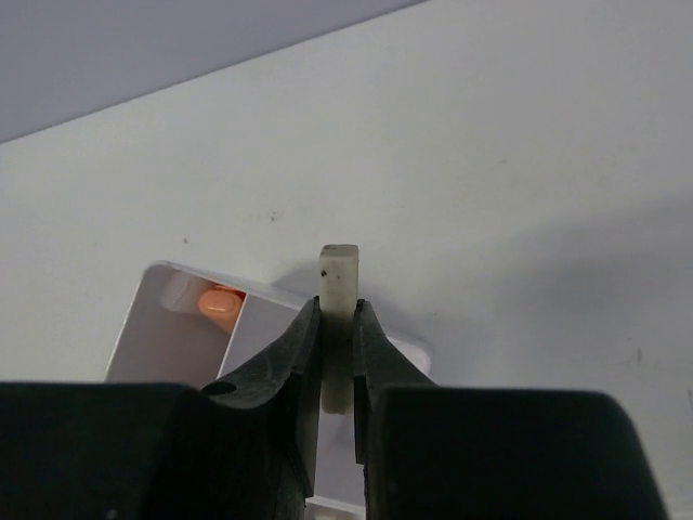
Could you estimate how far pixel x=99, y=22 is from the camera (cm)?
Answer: Approximately 30.3 cm
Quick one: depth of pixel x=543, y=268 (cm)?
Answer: Approximately 29.7 cm
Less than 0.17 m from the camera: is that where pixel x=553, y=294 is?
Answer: No
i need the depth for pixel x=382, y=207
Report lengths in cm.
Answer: Approximately 32.8 cm
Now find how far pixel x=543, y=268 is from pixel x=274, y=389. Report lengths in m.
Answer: Approximately 0.266 m
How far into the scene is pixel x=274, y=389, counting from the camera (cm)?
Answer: Approximately 7.4 cm
